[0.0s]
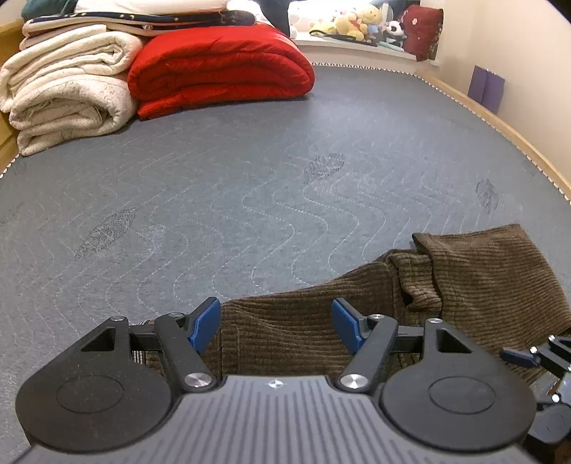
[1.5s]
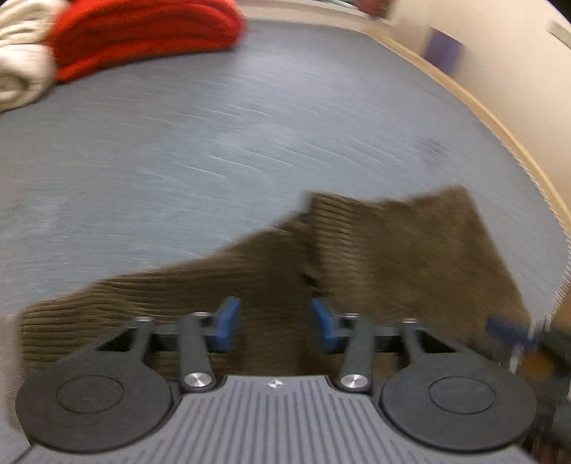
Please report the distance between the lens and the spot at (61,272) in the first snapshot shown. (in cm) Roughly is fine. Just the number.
35
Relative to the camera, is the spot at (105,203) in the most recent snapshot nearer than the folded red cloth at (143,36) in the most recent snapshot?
yes
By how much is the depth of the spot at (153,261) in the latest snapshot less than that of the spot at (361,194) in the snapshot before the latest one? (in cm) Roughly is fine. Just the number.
20
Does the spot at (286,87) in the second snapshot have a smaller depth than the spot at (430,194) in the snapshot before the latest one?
no
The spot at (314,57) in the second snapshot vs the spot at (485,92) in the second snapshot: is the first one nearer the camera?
yes
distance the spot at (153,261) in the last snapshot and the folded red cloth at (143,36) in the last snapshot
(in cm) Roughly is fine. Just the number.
70
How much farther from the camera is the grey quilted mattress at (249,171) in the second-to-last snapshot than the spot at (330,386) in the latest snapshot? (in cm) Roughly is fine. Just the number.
47
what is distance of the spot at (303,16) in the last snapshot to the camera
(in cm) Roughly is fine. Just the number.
103
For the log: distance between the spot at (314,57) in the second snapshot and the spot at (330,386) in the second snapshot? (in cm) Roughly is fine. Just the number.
100
